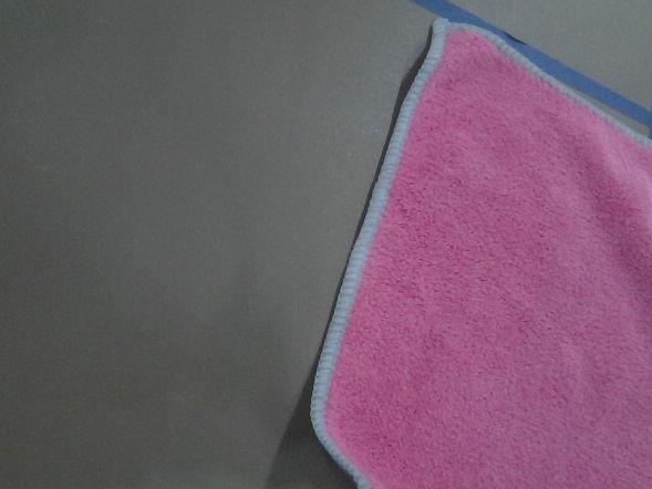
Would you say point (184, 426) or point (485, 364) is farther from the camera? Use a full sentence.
From the camera's viewpoint, the farther of point (184, 426) and point (485, 364) is point (485, 364).
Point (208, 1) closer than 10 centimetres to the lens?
No.
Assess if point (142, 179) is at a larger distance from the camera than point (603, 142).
No.
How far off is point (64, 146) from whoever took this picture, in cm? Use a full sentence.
The distance from the camera to point (64, 146) comes out to 18.0 centimetres.
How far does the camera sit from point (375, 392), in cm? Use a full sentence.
Point (375, 392) appears at a camera distance of 19.6 centimetres.
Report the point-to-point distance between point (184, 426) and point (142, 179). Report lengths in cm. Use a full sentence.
The Euclidean distance from point (184, 426) to point (142, 179) measures 8.8 centimetres.
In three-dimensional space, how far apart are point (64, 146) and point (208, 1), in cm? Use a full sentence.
Measured in 3D, the distance from point (64, 146) to point (208, 1) is 8.2 centimetres.
